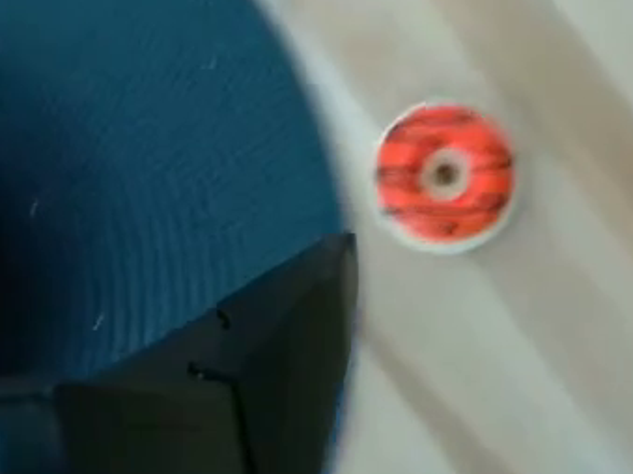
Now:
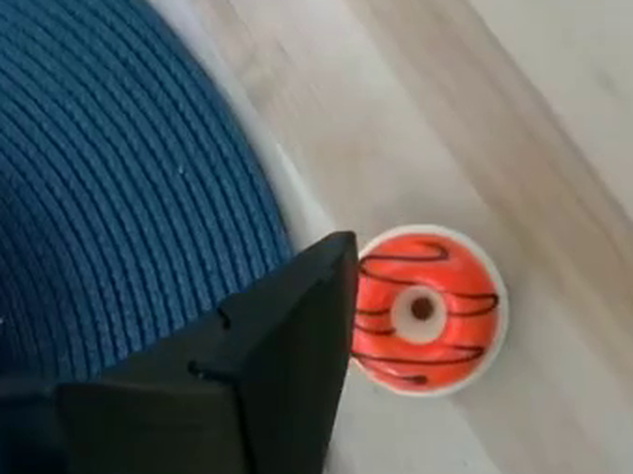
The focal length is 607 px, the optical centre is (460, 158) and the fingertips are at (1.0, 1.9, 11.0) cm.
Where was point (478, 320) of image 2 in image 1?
[497, 179]
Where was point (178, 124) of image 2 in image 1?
[209, 22]
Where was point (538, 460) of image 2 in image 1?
[550, 308]
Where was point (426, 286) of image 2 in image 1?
[450, 153]
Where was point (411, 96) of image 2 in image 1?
out of view
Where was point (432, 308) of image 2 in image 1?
[455, 174]
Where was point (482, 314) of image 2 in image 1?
[500, 175]
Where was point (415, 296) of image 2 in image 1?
[440, 163]
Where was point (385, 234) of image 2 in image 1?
[412, 107]
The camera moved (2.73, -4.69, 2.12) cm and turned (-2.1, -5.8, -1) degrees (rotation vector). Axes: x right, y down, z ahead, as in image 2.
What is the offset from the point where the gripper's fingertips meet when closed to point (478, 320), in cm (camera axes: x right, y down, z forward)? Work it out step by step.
Same point in image 1: (497, 179)
Lens distortion: small
With the camera's turn undone = (497, 179) rotated by (2.1, 5.8, 1) degrees = (559, 158)
Disparity in y = 158 − 320 = -162 px
Pixels from centre = 158 − 158 = 0 px
Depth = (focal length × move down − pixels from centre × move ahead) / disparity = (607 × (-4.69) − 0 × 2.12) / (-162) = (-2846.83 − 0) / (-162) = -2846.83 / (-162) = 17.6 cm
Right of the camera = (x − centre x) × depth / focal length = (478 − 460) × 17.6 / 607 = 0.5 cm
Down from the camera = (y − centre y) × depth / focal length = (320 − 158) × 17.6 / 607 = 4.7 cm
Offset = (right, down, depth) − fingertips = (0.5, 4.7, 17.6) − (1.0, 1.9, 11.0) = (-0.5, 2.8, 6.6) cm
Between the fingers? no
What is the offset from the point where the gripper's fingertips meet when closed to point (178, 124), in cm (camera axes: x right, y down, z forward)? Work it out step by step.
Same point in image 1: (209, 22)
Lens distortion: small
With the camera's turn undone = (209, 22) rotated by (2.1, 5.8, 1) degrees = (279, 0)
Disparity in y = 0 − 124 = -124 px
Pixels from centre = 0 − 158 = -158 px
Depth = (focal length × move down − pixels from centre × move ahead) / disparity = (607 × (-4.69) − (-158) × 2.12) / (-124) = (-2846.83 − (-334.96)) / (-124) = -2511.87 / (-124) = 20.3 cm
Right of the camera = (x − centre x) × depth / focal length = (178 − 460) × 20.3 / 607 = -9.4 cm
Down from the camera = (y − centre y) × depth / focal length = (124 − 158) × 20.3 / 607 = -1.1 cm
Offset = (right, down, depth) − fingertips = (-9.4, -1.1, 20.3) − (1.0, 1.9, 11.0) = (-10.4, -3.0, 9.3) cm
Between the fingers? no
